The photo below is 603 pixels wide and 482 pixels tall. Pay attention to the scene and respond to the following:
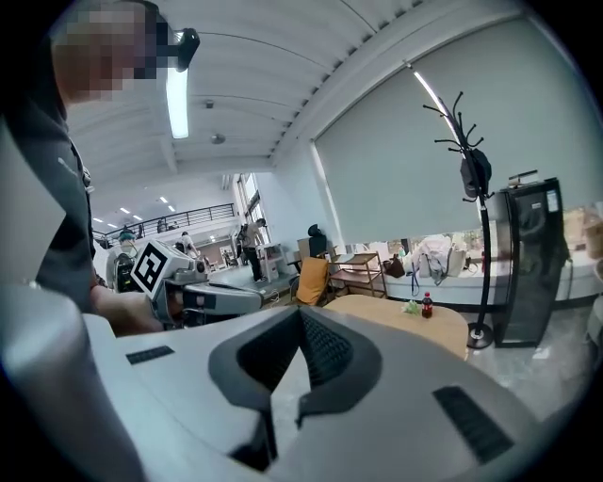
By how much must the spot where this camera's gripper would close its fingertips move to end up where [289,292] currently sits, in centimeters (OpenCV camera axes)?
(-23.1, 98.0, 241.7)

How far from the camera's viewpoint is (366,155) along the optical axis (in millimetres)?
1557

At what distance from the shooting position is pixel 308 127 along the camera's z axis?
1.97 meters

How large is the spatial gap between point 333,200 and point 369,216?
2.219ft

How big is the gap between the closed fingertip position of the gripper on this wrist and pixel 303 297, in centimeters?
149.7

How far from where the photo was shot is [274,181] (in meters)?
3.16

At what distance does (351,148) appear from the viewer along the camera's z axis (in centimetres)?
168.0

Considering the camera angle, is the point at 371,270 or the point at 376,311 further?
the point at 371,270

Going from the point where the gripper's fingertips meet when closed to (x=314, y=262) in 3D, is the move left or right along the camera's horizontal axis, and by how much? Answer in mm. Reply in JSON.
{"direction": "right", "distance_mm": 136}

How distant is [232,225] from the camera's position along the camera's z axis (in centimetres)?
455.2

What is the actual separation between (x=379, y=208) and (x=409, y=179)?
492 mm

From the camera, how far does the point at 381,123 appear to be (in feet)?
4.14

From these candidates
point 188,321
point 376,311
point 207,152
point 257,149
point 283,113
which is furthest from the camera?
point 257,149

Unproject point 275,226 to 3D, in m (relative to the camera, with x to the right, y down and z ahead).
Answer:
(-0.700, -0.264, 3.641)

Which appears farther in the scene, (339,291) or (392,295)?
(339,291)

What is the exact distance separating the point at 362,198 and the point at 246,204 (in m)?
4.21

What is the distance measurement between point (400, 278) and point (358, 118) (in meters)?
2.02

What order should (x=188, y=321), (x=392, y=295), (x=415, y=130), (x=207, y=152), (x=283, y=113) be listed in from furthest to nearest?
(x=207, y=152), (x=283, y=113), (x=392, y=295), (x=415, y=130), (x=188, y=321)

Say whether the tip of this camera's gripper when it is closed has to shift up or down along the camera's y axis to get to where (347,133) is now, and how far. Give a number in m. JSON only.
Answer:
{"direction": "up", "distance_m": 1.475}

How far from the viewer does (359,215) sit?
6.137 feet

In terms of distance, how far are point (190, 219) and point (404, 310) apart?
5.29 m

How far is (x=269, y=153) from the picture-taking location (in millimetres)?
2802

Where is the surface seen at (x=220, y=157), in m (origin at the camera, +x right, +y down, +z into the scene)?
(-1.555, -1.505, 2.294)

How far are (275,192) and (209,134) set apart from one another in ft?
6.08

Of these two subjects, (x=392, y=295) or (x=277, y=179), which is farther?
(x=277, y=179)

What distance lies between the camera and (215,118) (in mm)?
1387

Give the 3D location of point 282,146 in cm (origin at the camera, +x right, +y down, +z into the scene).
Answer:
(-39.0, -172.6, 244.5)
